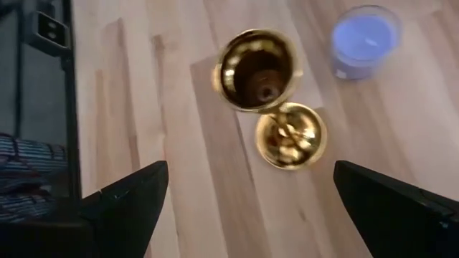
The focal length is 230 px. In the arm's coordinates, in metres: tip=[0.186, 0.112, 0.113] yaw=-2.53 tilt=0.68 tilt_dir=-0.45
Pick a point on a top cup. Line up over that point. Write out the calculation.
Top cup: at (255, 69)
Going straight down, the gripper lands at: (292, 176)
Error right in the image ≈ 0.005 m (measured parallel to the ground, though from here the point appears left of the landing spot)
Error up in the image ≈ 0.043 m
Image right, in the arm's axes = (cos(yaw), sin(yaw)) = (cos(-2.53), sin(-2.53)) = (-0.819, -0.574)
Image up, in the arm's axes = (-sin(yaw), cos(yaw)) = (0.574, -0.819)
Move = error right × image right + error up × image up = 0.005 × (-0.819, -0.574) + 0.043 × (0.574, -0.819) = (0.021, -0.038) m
Goal = tip + move = (0.186, 0.112) + (0.021, -0.038) = (0.207, 0.074) m
Distance to move = √(0.021² + (-0.038)²) = 0.043 m
Already lined up (within 0.02 m)? 0.043 ≥ 0.02, so no
